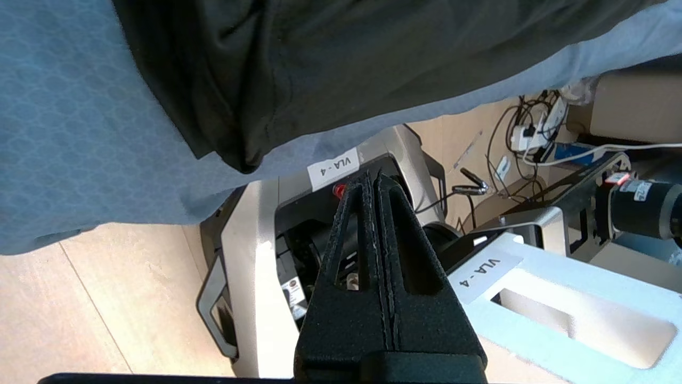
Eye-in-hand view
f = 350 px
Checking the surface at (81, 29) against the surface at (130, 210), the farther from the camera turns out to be the surface at (130, 210).
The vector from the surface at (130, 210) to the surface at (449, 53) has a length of 19 cm.
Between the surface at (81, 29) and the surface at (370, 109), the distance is 13 cm.
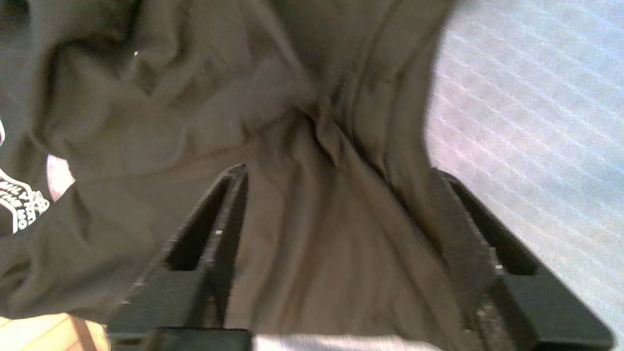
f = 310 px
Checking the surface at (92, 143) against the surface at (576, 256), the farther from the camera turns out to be the surface at (92, 143).
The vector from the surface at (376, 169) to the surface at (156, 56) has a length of 13 cm.
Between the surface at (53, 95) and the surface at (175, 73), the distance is 9 cm.
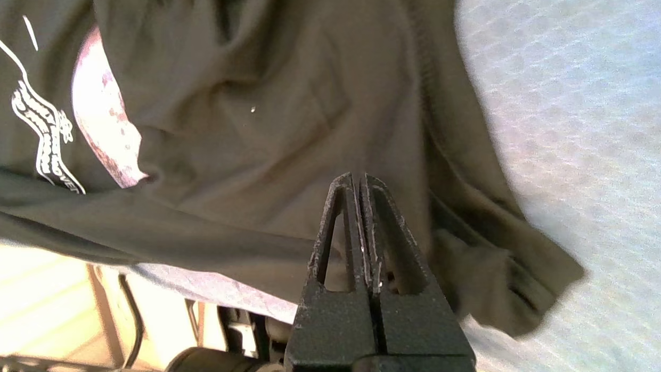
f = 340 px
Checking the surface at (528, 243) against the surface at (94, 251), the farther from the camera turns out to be the surface at (94, 251).
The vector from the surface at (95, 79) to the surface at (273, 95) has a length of 14 cm.
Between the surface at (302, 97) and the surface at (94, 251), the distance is 22 cm.
